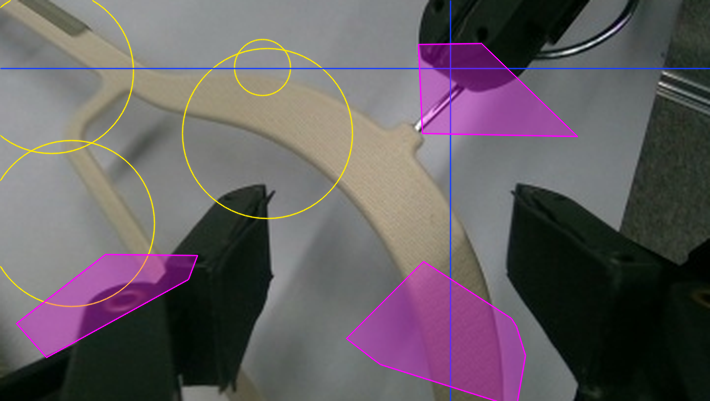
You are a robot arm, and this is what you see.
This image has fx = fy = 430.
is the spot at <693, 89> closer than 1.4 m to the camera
Yes.
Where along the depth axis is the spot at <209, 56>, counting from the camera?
0.17 m.
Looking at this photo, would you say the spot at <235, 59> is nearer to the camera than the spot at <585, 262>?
No.
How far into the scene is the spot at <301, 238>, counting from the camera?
0.14 m.
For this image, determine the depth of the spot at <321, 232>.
0.14 m.
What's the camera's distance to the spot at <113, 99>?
0.15 m.
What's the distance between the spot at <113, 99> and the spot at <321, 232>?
0.09 m.
